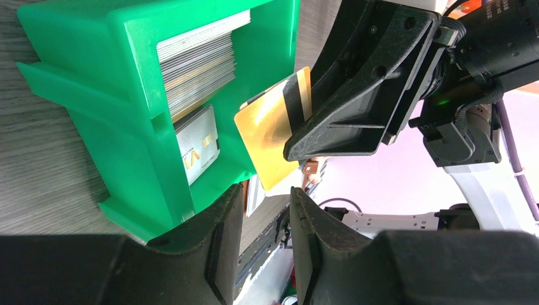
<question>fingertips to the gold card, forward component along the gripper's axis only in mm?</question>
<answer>49 mm.</answer>
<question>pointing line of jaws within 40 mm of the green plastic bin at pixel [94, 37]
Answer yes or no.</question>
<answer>No.</answer>
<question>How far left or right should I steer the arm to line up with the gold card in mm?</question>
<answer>Right by 6 mm.</answer>
